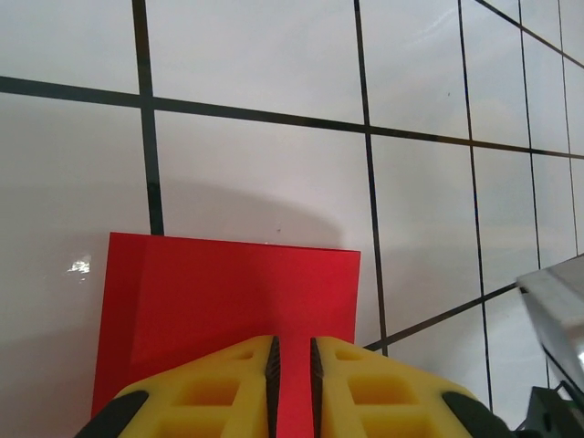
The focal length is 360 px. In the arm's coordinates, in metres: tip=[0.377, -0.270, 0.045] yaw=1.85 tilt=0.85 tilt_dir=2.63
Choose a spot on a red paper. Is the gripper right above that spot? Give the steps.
Red paper: at (185, 298)
Where the gripper would land: (240, 334)
Error right in the picture: about -0.017 m
Error up in the picture: about 0.012 m
Picture right, in the arm's axes = (cos(yaw), sin(yaw)) = (cos(1.85), sin(1.85)) = (-0.276, 0.961)
Picture up, in the arm's axes = (-sin(yaw), cos(yaw)) = (-0.961, -0.276)
Move = error right * picture right + error up * picture up = -0.017 * (-0.276, 0.961) + 0.012 * (-0.961, -0.276) = (-0.007, -0.020) m
Target = tip + move = (0.377, -0.270) + (-0.007, -0.020) = (0.370, -0.290) m
Distance to move = sqrt((-0.007)^2 + (-0.020)^2) = 0.021 m
Lined up (within 0.02 m)? 0.021 >= 0.02, so no
